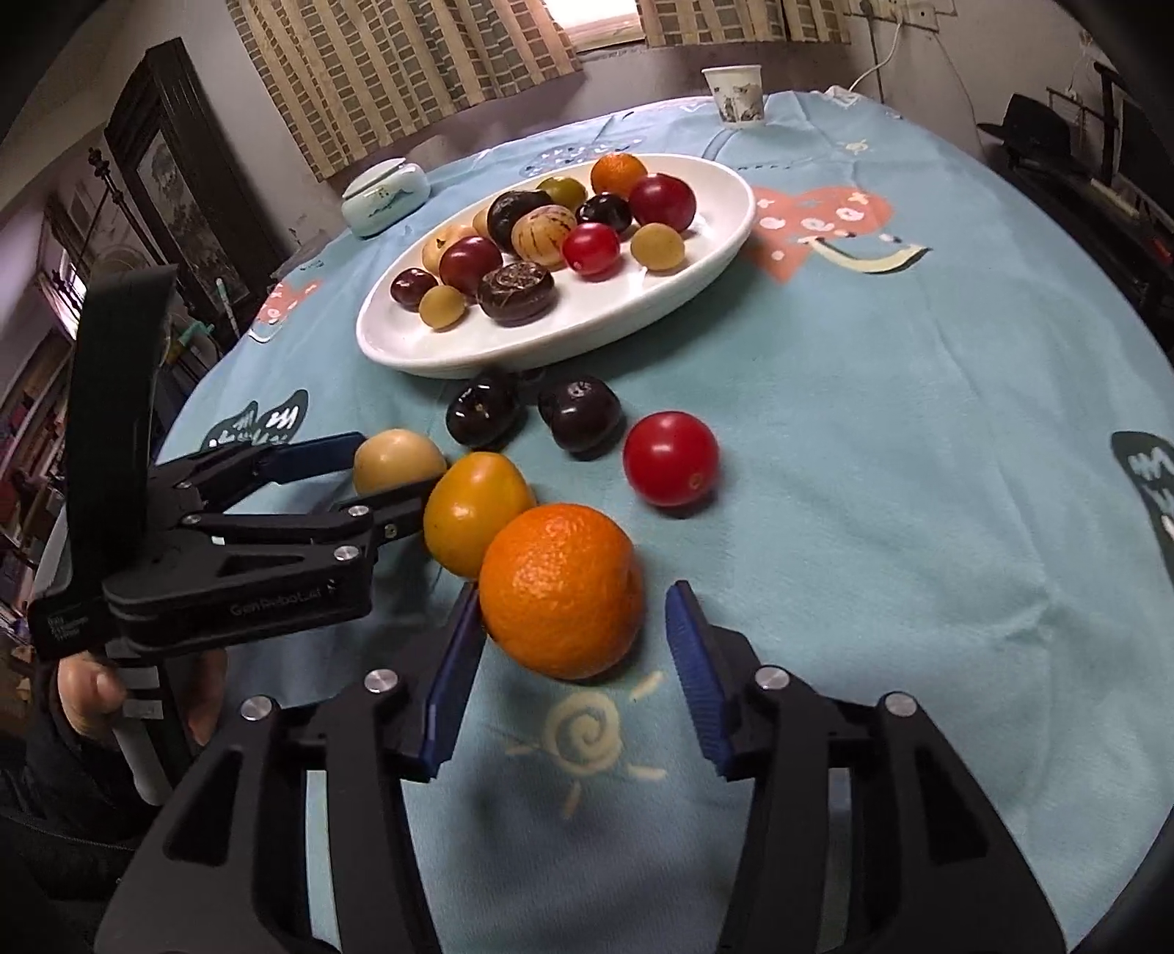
Q: If I stand where the camera is, which way do I move my hand to go from the red tomato at (671, 457) to the tan round fruit at (398, 461), right or left?
A: Left.
Q: In pixel coordinates, is x of the red tomato at (671, 457) minus x of the tan round fruit at (398, 461) positive or negative?
A: Positive.
